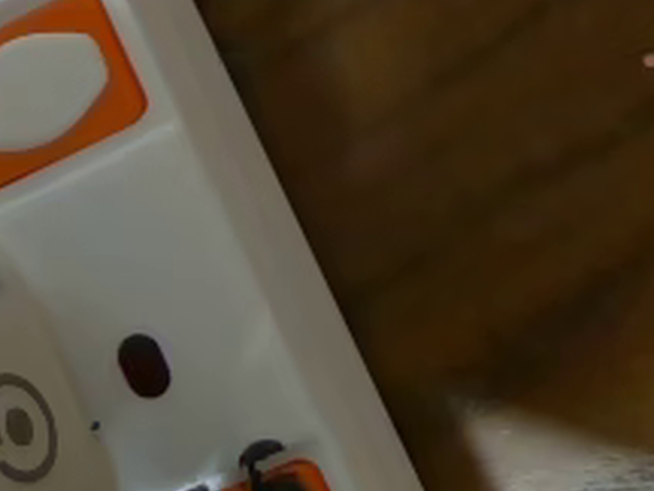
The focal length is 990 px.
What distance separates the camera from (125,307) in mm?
102

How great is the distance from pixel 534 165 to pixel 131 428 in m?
0.051

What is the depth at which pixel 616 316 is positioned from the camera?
0.353ft

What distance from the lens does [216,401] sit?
0.102m

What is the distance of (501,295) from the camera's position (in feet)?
0.365

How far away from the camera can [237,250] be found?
102 millimetres

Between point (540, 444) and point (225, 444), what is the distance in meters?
0.036

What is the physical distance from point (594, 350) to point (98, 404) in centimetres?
5.3

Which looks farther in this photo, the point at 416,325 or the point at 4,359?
the point at 416,325

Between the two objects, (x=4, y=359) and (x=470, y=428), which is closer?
(x=4, y=359)

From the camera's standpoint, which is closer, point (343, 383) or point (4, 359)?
point (4, 359)

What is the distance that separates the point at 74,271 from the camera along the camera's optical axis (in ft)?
0.334

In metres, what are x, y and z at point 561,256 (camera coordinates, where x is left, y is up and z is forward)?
(-0.025, -0.001, 0.108)

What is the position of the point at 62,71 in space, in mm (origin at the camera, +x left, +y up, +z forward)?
(28, 18, 101)

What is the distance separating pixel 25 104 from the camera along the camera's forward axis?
10.1 centimetres

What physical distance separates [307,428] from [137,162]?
0.033 meters

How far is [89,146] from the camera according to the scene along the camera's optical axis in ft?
0.333

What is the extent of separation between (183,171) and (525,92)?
3.7 cm

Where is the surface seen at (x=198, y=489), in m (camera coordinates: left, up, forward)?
(0.012, -0.022, 0.091)

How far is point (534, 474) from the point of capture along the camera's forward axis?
0.114 m
